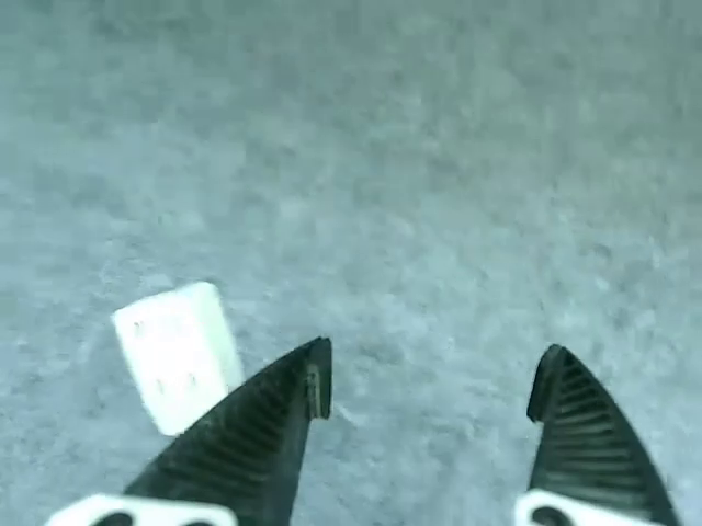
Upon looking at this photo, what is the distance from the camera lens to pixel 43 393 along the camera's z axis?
0.20 m

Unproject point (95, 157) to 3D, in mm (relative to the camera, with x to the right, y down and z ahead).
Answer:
(-98, -39, 184)

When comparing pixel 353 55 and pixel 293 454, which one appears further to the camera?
pixel 353 55

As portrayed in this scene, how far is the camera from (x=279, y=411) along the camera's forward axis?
3.98 inches

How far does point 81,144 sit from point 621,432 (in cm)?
19.3

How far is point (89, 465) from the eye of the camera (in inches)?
7.99

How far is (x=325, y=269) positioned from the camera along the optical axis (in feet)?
0.60

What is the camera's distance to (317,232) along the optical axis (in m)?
0.18

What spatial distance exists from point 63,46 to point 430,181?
0.14 metres

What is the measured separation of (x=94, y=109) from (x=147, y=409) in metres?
0.12

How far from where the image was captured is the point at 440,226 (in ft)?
0.58

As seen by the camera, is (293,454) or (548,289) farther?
(548,289)

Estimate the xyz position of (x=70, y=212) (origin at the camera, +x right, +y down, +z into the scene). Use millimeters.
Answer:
(-110, -20, 188)

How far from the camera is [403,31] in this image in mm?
172

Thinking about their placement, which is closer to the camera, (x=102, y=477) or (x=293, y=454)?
(x=293, y=454)

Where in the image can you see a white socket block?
(177,352)

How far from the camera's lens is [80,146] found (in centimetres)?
18.4

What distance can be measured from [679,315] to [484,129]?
96mm
